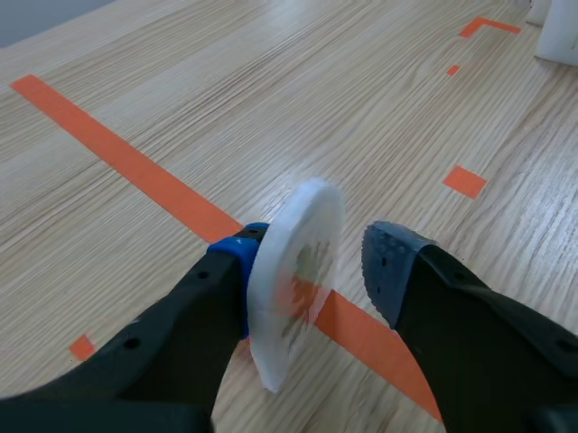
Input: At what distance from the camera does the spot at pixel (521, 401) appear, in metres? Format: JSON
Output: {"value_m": 0.073}
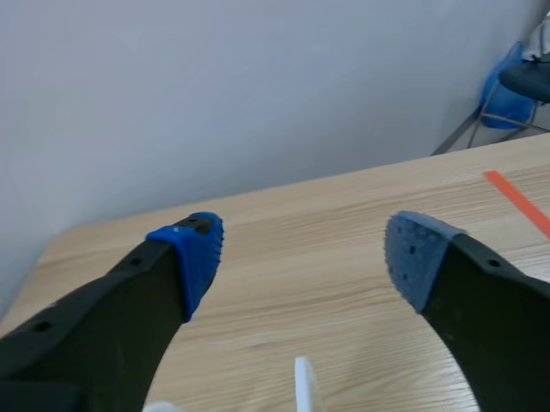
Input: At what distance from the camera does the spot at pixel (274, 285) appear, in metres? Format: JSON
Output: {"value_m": 0.380}
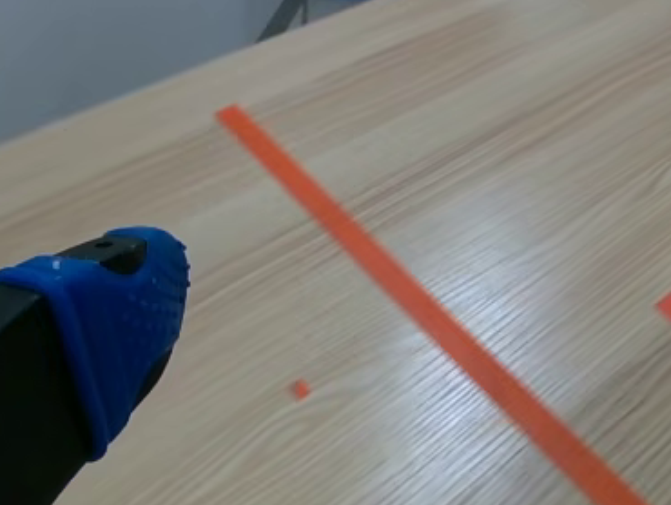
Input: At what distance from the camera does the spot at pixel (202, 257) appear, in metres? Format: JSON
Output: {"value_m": 0.443}
